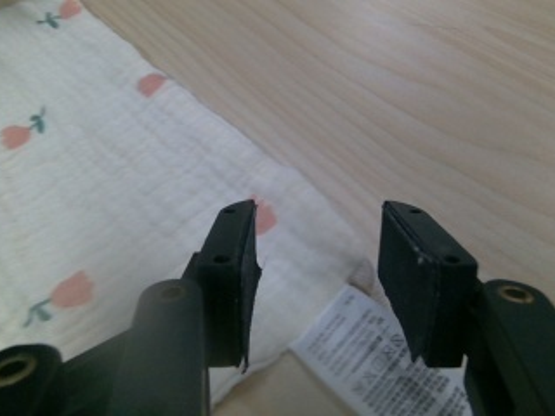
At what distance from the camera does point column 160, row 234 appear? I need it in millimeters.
156 mm
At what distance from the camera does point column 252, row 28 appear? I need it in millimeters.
209 mm
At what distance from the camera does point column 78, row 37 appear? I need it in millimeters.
226 mm
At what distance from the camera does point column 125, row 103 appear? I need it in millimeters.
194 mm
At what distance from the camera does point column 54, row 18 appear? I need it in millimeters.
239 mm
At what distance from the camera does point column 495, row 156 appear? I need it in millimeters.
152 mm
